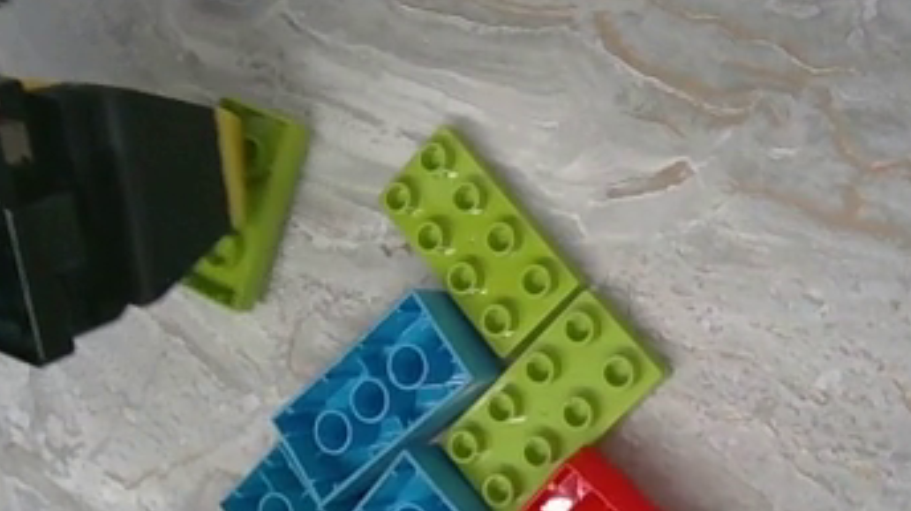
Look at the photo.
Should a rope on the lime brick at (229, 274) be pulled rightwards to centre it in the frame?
Yes
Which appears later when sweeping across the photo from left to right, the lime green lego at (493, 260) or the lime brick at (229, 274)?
The lime green lego
